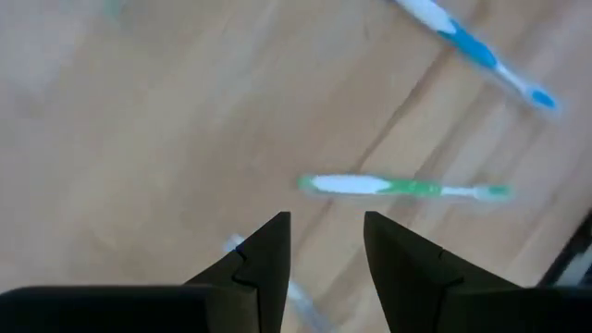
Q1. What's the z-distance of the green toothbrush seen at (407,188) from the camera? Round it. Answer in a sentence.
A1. In camera coordinates, the green toothbrush seen at (407,188) has a depth of 24 cm.

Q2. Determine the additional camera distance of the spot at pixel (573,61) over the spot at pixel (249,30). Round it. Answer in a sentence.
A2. Behind the spot at pixel (249,30), at a greater camera distance, sits the spot at pixel (573,61), by 7 cm.

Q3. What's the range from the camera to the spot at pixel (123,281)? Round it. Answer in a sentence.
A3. The spot at pixel (123,281) lies at roughly 20 cm from the camera.

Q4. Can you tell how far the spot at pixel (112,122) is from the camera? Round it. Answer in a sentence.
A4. Along the camera's viewing axis, the spot at pixel (112,122) is 19 cm out.

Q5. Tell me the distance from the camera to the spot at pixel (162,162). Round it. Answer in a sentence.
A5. The spot at pixel (162,162) sits 20 cm from the camera.

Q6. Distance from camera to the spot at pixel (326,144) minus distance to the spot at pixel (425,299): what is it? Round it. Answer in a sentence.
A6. From the camera, the spot at pixel (326,144) is more distant than the spot at pixel (425,299) by 16 cm.

